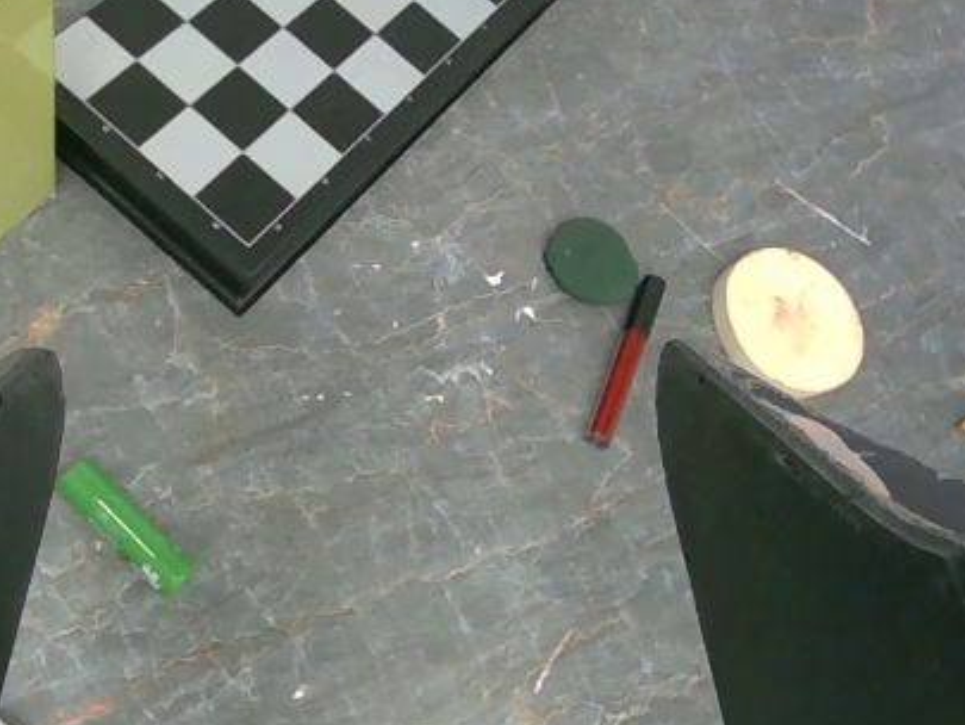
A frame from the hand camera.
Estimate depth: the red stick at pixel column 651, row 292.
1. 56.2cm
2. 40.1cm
1
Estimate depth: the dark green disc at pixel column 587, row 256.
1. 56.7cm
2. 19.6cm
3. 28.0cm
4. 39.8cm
1
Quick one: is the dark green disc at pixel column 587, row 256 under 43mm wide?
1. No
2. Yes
1
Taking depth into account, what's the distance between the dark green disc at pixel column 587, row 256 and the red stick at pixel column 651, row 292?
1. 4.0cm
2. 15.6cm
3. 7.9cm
1
